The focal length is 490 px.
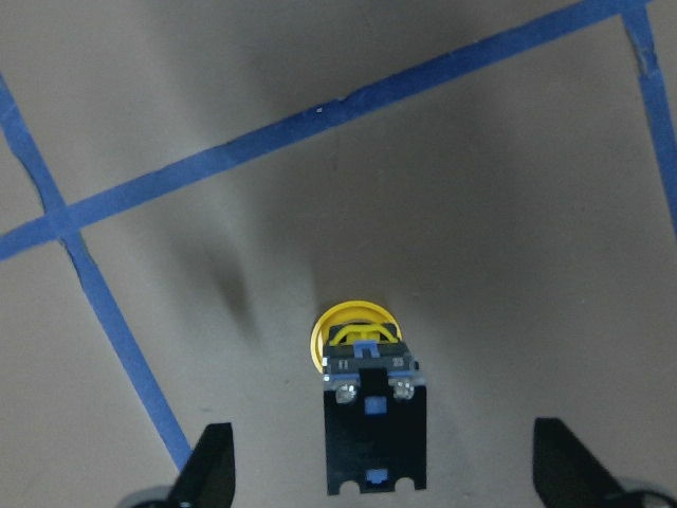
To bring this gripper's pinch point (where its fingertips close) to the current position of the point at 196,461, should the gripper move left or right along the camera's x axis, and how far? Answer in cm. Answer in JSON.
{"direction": "left", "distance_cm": 4.9}

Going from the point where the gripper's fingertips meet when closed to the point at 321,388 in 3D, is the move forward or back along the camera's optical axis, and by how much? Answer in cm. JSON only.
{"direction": "forward", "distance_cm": 5.8}

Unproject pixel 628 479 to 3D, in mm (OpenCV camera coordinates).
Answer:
(139, 108, 236)

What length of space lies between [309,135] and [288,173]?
1.7 cm

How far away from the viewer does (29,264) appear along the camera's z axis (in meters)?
0.201

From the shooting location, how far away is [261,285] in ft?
0.682

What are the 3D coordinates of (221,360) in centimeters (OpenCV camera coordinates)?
(-5.2, 4.5, 21.3)

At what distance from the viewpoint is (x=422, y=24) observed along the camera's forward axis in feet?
0.626

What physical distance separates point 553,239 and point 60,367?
0.218 metres

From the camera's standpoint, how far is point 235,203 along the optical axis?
201 millimetres

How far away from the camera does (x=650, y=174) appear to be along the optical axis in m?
0.207

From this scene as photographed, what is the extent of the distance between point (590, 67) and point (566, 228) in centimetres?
6.6

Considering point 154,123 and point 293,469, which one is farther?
point 293,469

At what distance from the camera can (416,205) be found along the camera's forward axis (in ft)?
0.670

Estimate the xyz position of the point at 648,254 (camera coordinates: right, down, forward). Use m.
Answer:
(0.134, -0.001, 0.214)

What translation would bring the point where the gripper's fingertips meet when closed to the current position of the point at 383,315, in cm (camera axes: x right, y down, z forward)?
(0.5, -3.2, 4.9)

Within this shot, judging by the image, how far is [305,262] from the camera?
0.679 ft

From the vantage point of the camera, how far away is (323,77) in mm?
193

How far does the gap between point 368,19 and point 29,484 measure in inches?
9.78

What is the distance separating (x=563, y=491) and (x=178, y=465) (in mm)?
166

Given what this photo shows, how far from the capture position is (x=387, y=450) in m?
0.142

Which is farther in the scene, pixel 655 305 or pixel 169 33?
pixel 655 305

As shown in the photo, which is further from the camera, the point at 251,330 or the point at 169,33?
the point at 251,330

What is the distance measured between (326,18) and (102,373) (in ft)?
0.570

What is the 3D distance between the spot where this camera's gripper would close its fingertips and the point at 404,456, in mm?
19
